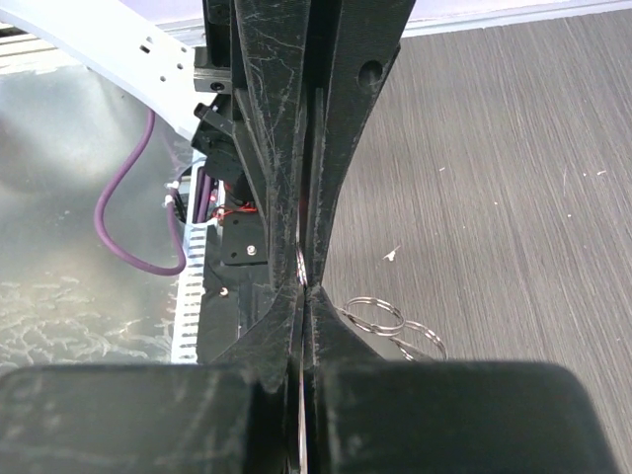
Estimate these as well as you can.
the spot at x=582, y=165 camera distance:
465 mm
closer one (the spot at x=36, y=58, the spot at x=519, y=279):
the spot at x=519, y=279
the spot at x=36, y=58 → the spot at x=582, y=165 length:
778 mm
